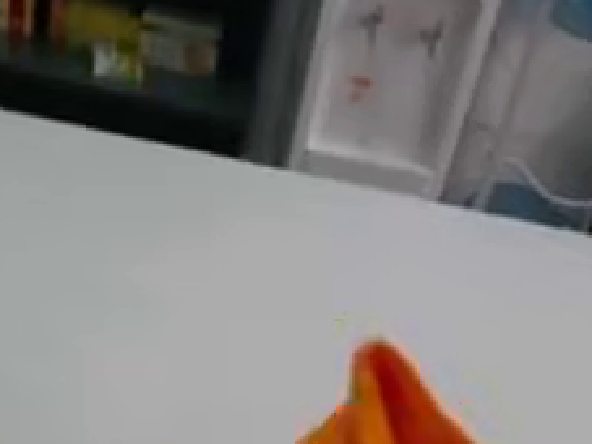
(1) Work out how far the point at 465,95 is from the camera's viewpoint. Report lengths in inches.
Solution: Approximately 60.9 inches.
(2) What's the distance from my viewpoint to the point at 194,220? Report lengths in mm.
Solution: Approximately 503 millimeters.
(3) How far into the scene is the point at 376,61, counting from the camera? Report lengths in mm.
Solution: Approximately 1525 millimeters.
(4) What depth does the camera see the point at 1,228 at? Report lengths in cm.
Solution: Approximately 45.4 centimeters.
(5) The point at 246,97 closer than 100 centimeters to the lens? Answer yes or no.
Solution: No.
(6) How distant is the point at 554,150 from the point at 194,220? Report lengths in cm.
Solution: Approximately 165.6 centimeters.
